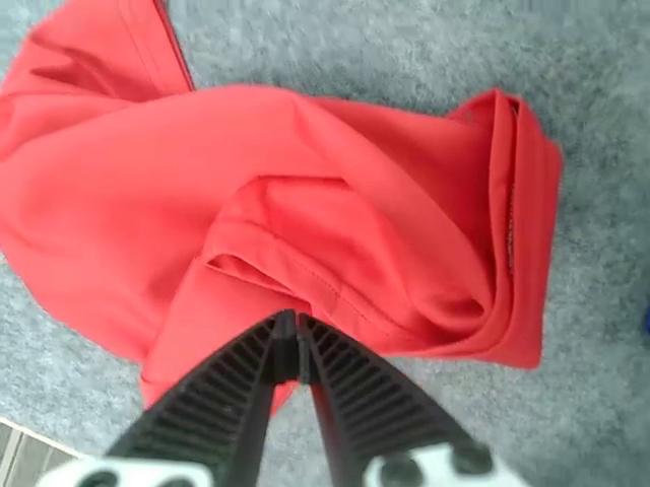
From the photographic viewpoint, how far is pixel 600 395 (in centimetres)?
23.4

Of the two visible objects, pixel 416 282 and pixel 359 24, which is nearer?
pixel 416 282

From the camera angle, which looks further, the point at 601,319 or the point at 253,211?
the point at 601,319

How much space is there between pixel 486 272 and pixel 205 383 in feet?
0.322

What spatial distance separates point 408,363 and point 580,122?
0.462 feet

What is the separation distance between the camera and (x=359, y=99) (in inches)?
8.45

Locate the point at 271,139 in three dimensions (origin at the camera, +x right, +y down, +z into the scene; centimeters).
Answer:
(-2.0, -4.2, 18.1)

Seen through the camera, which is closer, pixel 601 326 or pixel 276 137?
pixel 276 137

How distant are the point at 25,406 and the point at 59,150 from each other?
0.166m

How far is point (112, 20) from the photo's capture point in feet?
0.689

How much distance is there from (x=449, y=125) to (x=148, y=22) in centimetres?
14.3

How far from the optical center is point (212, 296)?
18.4 centimetres

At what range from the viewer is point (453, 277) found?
0.163 m

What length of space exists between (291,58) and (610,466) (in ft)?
0.868

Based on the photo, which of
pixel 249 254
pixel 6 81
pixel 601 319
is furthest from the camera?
pixel 601 319

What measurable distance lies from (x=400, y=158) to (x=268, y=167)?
2.19 inches

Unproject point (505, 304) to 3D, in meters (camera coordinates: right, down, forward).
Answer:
(0.059, 0.020, 0.149)

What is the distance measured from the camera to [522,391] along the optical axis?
0.235m

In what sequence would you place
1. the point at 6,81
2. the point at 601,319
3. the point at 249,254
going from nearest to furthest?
1. the point at 249,254
2. the point at 6,81
3. the point at 601,319

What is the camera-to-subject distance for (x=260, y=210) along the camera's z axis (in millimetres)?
186

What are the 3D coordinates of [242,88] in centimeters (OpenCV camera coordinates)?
(-3.0, -5.8, 17.2)

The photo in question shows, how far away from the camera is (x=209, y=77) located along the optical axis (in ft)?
0.717

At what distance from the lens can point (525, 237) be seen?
0.525ft
